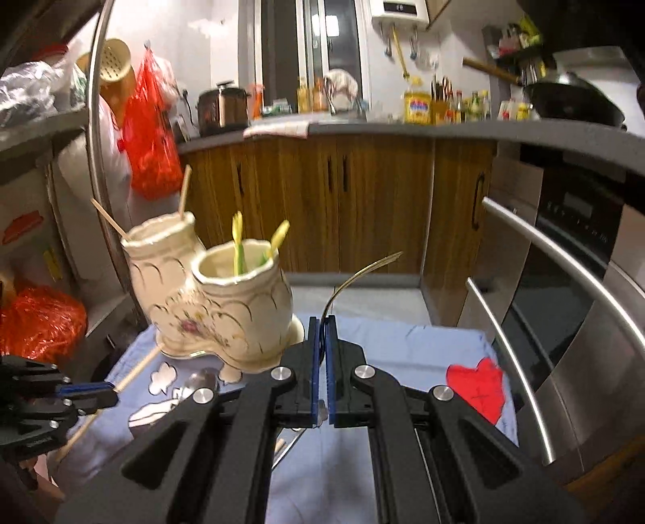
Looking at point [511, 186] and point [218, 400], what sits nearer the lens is point [218, 400].
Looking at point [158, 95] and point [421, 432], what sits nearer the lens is point [421, 432].
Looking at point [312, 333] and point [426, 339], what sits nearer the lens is point [312, 333].
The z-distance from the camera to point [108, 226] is 38.4 cm.
